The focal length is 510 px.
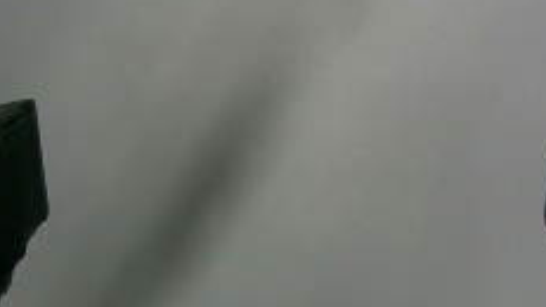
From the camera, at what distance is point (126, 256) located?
0.576ft

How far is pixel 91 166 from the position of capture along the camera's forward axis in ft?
0.55

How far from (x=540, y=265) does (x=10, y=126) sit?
0.20 meters

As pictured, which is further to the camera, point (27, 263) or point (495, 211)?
point (495, 211)

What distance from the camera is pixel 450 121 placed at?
7.47 inches

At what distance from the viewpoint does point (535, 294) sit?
207 millimetres

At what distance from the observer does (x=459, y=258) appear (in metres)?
0.20

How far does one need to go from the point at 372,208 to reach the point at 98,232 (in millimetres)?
96

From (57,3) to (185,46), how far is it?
1.70 inches

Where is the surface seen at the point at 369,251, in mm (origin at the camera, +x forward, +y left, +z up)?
(192, -35, -35)

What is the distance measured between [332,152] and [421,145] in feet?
0.11

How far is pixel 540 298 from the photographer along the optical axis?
20.7cm

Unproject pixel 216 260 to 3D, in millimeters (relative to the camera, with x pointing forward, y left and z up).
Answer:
(182, 20, -37)

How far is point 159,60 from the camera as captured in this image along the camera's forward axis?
0.17 meters

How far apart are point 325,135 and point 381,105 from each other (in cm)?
2.3

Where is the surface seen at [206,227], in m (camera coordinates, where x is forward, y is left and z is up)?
(0.179, 0.023, -0.025)

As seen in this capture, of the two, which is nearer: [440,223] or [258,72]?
[258,72]

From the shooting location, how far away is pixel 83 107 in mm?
165

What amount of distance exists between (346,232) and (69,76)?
0.11m

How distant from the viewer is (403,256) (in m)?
0.20

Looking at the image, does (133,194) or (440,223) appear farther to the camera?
(440,223)
